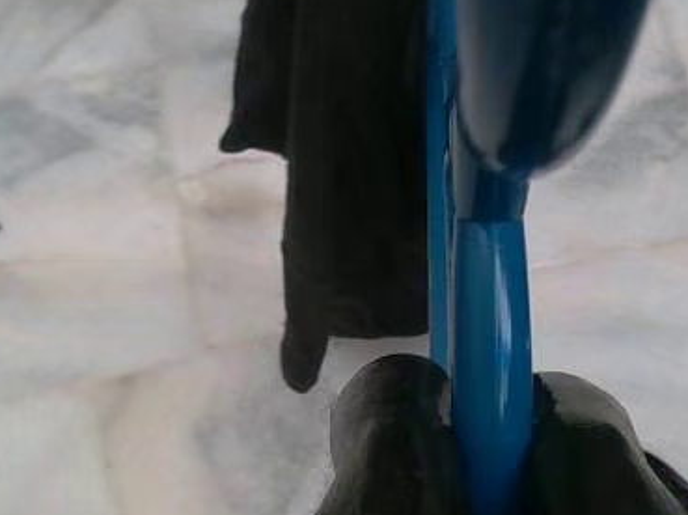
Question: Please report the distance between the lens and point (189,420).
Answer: 75.1 cm

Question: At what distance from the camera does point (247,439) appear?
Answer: 74.4 cm

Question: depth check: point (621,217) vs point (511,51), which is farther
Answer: Point (621,217)

